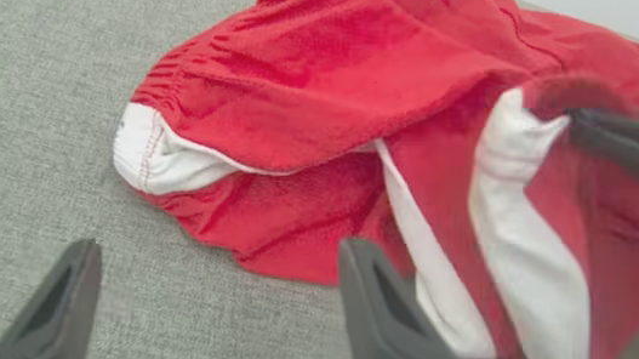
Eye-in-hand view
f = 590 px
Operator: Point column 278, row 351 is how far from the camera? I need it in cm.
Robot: It's 16.9 centimetres away.
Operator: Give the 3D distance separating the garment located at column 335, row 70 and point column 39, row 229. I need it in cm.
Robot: roughly 10.3 centimetres
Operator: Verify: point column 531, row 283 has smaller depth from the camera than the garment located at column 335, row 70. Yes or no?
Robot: Yes
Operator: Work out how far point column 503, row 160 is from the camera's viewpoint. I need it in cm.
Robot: The camera is 15.6 centimetres from point column 503, row 160.
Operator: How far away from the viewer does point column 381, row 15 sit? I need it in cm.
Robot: Estimated at 19.3 centimetres.
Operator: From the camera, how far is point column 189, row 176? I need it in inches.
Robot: Roughly 6.6 inches.
